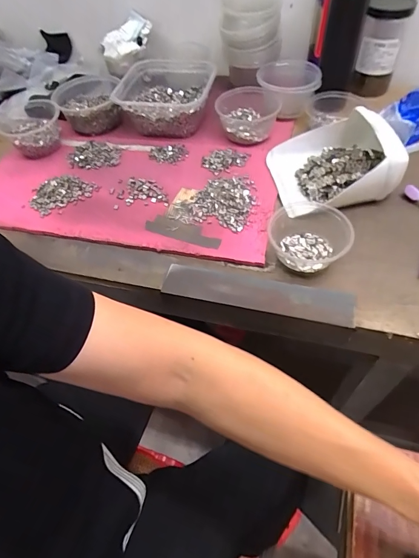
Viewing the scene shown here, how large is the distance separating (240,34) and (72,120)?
1.130 feet

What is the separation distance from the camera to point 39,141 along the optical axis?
25.41 inches

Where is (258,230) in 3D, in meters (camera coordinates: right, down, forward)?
(0.073, -0.072, 0.522)

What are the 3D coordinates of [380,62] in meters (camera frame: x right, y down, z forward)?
(0.324, -0.411, 0.672)

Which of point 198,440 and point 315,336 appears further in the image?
point 198,440

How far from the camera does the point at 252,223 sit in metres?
0.53

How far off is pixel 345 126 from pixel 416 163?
5.57 inches

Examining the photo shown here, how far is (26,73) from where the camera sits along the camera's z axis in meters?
0.85

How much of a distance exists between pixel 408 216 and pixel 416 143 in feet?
0.55

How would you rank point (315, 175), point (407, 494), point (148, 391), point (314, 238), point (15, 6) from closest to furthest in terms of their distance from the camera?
point (407, 494)
point (148, 391)
point (314, 238)
point (315, 175)
point (15, 6)

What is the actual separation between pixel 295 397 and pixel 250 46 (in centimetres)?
62.7

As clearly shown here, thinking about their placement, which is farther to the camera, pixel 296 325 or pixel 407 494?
pixel 296 325

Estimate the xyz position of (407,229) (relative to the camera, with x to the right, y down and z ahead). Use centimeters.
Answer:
(28.9, -7.3, 51.7)

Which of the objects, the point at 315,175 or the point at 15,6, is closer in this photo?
the point at 315,175

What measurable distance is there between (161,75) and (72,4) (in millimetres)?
290

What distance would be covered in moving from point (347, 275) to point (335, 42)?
0.53m

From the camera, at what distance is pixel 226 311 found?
1.528 feet

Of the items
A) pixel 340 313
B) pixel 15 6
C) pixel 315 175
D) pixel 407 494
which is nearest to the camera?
pixel 407 494

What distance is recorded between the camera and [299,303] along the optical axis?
450mm

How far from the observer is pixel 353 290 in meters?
0.47

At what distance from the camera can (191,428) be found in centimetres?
103.5

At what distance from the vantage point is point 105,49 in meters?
0.76

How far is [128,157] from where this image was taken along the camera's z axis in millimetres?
652
